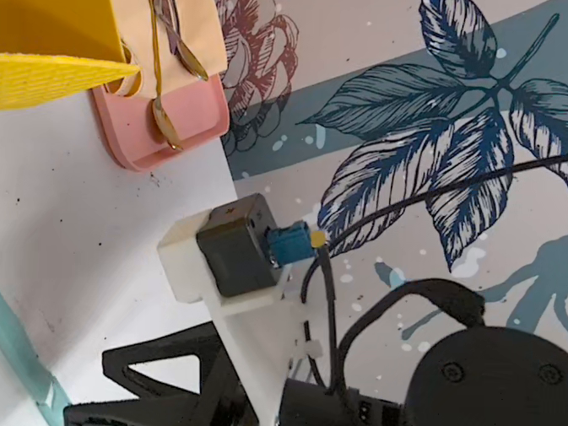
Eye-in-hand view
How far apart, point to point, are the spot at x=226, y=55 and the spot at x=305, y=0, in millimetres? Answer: around 118 millimetres
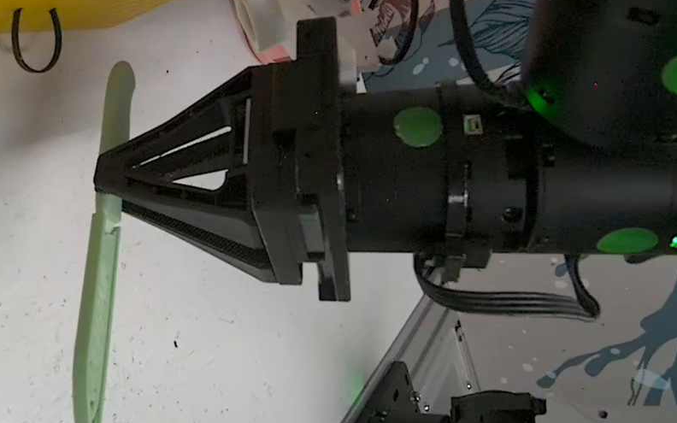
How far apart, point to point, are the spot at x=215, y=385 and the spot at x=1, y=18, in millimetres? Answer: around 261 millimetres
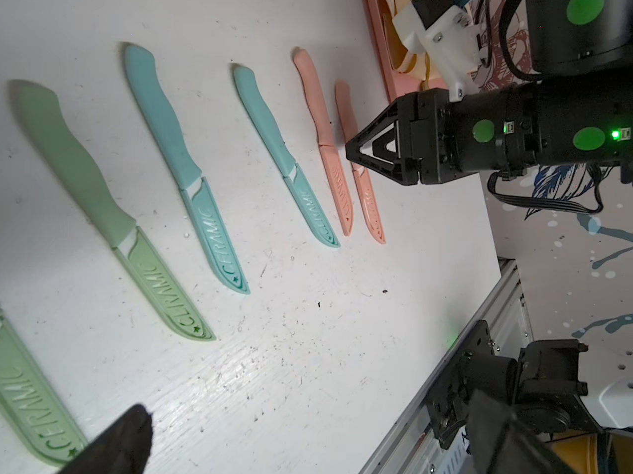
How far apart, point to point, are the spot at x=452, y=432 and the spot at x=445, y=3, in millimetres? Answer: around 434 millimetres
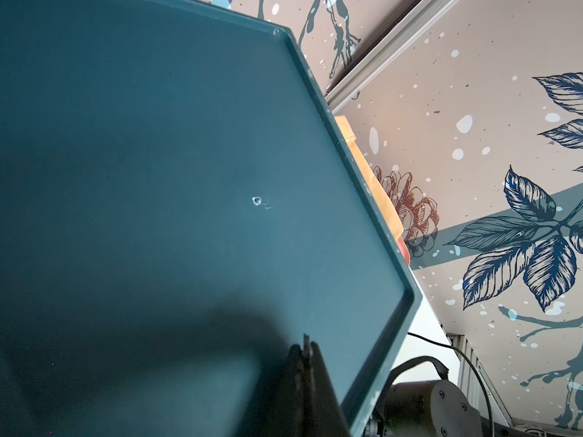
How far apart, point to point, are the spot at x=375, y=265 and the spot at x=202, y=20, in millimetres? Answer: around 160 millimetres
